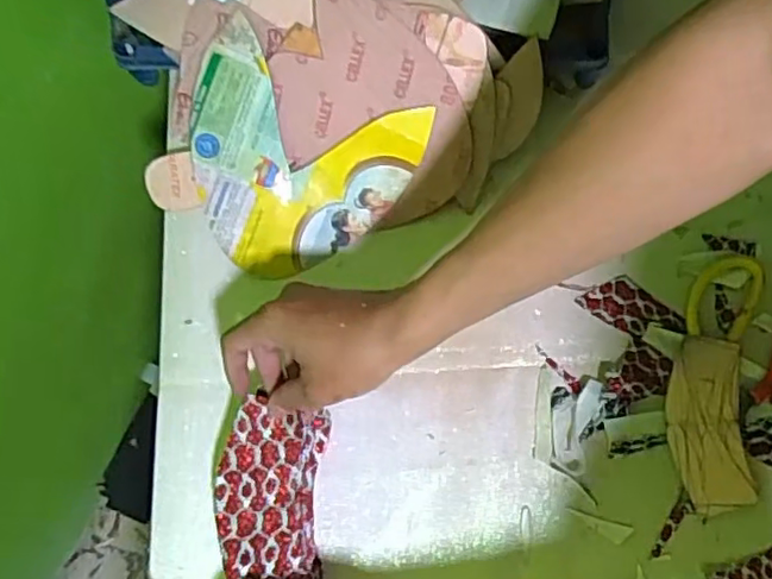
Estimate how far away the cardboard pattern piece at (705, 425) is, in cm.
54.7
